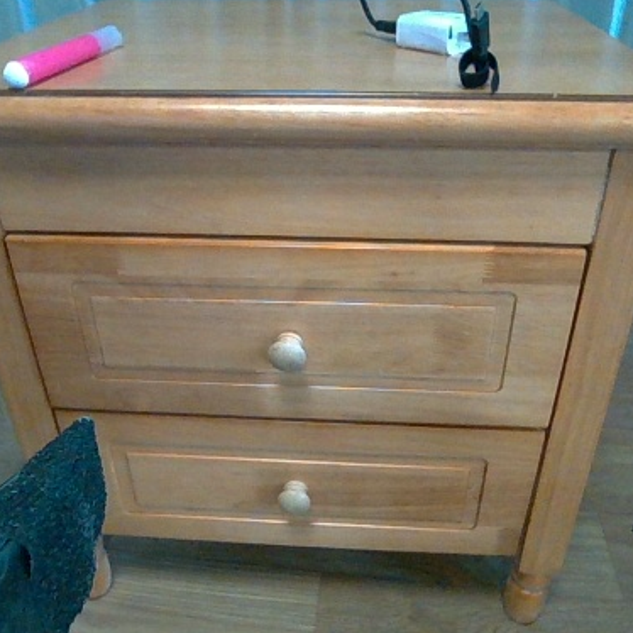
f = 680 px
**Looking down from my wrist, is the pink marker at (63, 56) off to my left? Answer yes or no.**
yes

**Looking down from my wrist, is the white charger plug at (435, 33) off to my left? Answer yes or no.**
no

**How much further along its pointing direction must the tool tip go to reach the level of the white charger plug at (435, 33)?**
~40.7 cm

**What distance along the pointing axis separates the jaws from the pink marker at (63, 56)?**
~36.5 cm

